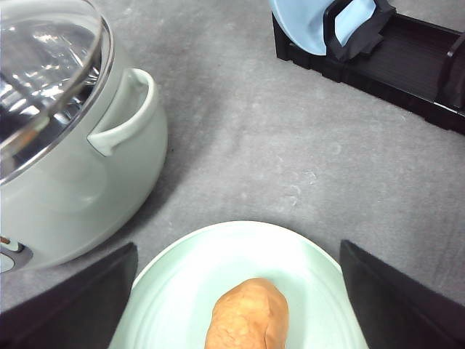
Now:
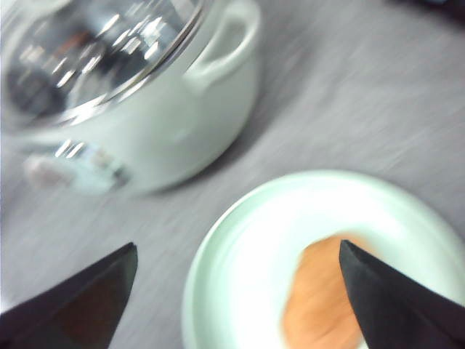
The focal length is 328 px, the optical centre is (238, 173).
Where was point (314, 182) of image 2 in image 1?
[225, 230]
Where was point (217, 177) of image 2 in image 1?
[134, 232]
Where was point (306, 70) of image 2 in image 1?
[213, 122]
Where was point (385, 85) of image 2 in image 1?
[280, 134]
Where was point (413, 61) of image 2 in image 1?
[301, 111]
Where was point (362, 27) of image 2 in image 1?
[258, 82]
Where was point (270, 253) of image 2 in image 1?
[190, 304]
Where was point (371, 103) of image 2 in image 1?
[270, 150]
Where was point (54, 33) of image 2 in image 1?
out of view
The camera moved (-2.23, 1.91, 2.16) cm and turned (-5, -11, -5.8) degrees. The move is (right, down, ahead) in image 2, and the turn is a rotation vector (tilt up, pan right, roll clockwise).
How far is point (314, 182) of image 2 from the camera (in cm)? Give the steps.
Same point in image 1: (225, 230)
Lens distortion: small
Corrected for the turn = (225, 230) rotated by (5, 11, 5.8) degrees = (284, 203)
Shift in x = 284 − 314 = -30 px
Pixels from centre = 284 − 238 = 46 px
Depth = (focal length × move right − pixels from centre × move ahead) ÷ shift = (328 × (-2.23) − 46 × 2.16) ÷ (-30) = (-731.44 − 99.36) ÷ (-30) = -830.8 ÷ (-30) = 27.7 cm
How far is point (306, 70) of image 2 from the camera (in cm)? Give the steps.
Same point in image 1: (213, 122)
Lens distortion: small
Corrected for the turn = (213, 122) rotated by (5, 11, 5.8) degrees = (283, 93)
Shift in x = 283 − 306 = -23 px
Pixels from centre = 283 − 238 = 45 px
Depth = (focal length × move right − pixels from centre × move ahead) ÷ shift = (328 × (-2.23) − 45 × 2.16) ÷ (-23) = (-731.44 − 97.2) ÷ (-23) = -828.64 ÷ (-23) = 36.0 cm
